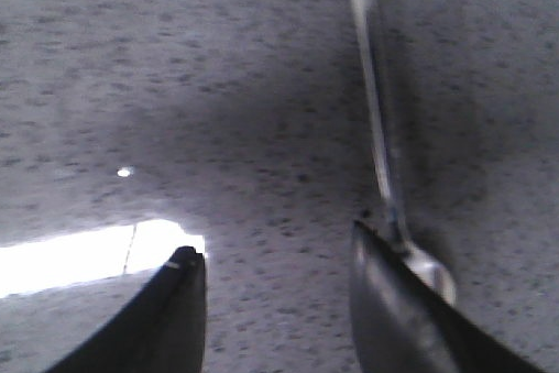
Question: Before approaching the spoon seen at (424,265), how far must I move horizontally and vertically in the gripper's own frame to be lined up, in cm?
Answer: Right 5.3 cm, down 4.4 cm

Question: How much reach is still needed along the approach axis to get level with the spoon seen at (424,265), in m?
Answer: About 0.072 m

